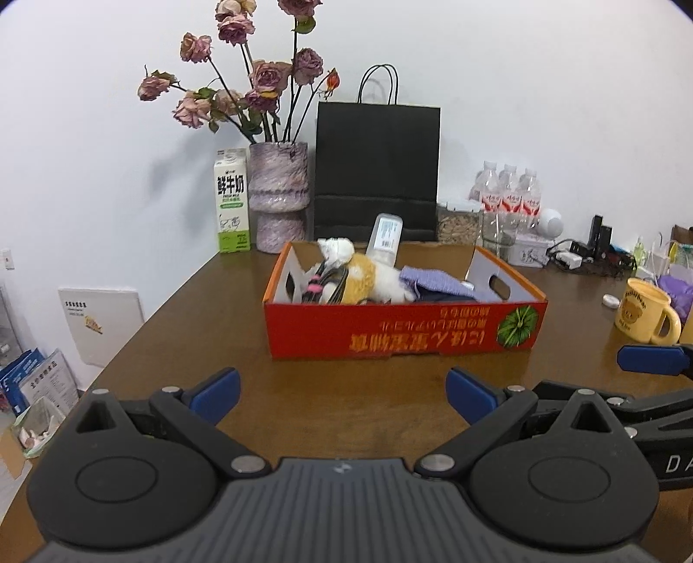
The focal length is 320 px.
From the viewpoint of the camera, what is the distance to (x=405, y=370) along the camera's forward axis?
1.094 feet

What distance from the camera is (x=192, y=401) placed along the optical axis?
10.0 centimetres

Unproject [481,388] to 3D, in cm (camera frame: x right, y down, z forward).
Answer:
(5.2, 3.7, 11.0)

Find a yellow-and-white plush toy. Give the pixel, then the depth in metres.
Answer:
[364, 277], 0.413 metres

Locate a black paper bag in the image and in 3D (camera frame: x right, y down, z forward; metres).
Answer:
(377, 169), at (0.067, -0.245, 0.625)

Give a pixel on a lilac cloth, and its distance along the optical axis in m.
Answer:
(437,282), 0.427 m

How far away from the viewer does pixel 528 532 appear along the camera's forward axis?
0.035 m

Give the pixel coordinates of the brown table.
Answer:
(208,329)

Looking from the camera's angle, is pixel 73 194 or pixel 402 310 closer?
pixel 402 310

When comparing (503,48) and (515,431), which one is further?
(503,48)

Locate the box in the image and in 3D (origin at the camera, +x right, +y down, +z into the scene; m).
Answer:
(403, 329), at (0.062, 0.042, 0.333)

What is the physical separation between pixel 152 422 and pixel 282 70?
0.586 m

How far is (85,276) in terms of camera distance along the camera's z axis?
84.6cm

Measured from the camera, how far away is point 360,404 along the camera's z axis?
288mm

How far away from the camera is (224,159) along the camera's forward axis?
2.089ft

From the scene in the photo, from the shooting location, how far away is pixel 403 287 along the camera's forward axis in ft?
1.403

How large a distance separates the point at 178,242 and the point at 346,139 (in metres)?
0.530

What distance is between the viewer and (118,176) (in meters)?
0.723

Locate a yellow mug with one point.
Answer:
[645,314]

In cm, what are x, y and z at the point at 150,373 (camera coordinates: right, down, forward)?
(-21.8, 9.4, 30.9)

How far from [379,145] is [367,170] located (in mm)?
59

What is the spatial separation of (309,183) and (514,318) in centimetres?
51.4

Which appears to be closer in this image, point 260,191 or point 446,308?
point 446,308
